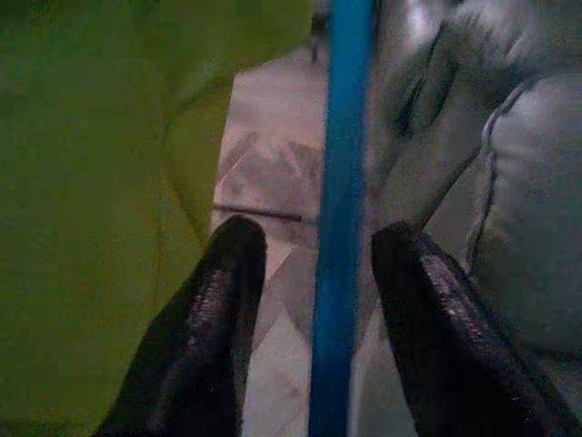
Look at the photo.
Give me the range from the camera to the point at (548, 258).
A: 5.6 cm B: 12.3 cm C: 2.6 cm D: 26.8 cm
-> D
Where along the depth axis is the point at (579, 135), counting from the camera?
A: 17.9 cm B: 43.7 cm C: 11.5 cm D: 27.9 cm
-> D
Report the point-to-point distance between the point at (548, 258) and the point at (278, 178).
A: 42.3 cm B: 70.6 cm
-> B
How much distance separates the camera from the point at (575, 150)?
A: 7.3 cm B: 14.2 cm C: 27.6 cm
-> C
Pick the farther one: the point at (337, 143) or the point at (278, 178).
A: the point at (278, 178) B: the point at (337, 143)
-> A
